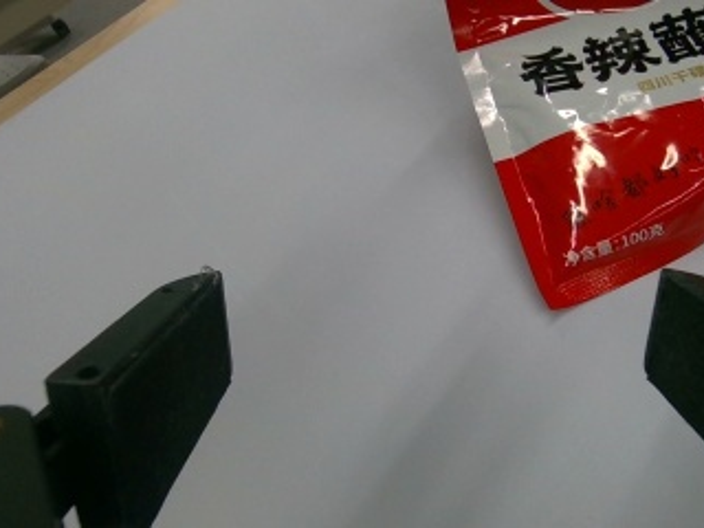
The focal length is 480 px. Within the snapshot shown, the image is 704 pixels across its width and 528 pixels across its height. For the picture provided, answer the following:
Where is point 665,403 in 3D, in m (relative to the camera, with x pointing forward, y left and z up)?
(0.150, -0.104, -0.046)

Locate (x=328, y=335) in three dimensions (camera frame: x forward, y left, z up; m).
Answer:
(0.198, 0.009, -0.029)

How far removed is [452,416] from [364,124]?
0.540 feet

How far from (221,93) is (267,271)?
15.1 centimetres

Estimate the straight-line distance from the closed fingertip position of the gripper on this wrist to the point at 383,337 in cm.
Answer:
8.1

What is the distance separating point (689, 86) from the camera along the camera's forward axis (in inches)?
7.05

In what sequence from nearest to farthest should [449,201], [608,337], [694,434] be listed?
[694,434], [608,337], [449,201]

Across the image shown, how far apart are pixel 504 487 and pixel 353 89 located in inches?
8.82

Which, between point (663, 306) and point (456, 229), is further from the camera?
point (456, 229)

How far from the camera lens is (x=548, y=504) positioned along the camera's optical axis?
14.4cm

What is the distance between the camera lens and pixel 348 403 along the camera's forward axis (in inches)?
7.08

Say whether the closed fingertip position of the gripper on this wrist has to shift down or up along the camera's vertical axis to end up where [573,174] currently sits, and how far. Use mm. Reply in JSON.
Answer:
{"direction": "up", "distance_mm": 43}

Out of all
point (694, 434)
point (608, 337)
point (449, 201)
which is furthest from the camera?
point (449, 201)

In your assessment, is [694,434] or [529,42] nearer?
[694,434]

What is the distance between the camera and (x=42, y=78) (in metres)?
0.432

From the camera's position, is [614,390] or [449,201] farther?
[449,201]

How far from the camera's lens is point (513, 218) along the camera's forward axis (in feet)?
0.615

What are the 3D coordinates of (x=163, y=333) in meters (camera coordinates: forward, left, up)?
(0.075, 0.028, -0.011)

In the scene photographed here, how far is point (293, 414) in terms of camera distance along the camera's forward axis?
18.3cm

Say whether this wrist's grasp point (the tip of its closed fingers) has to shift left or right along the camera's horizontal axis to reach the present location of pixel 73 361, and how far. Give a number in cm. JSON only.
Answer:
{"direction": "left", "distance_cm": 5.5}

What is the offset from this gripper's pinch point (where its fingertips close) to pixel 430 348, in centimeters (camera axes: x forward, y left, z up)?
(7.0, -1.3, -2.5)

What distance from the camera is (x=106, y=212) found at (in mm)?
278

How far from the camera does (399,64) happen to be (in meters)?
0.283

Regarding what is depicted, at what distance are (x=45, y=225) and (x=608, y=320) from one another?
11.70 inches

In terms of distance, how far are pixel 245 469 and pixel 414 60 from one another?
0.774 ft

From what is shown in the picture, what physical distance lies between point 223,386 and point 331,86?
0.770ft

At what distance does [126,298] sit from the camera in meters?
0.238
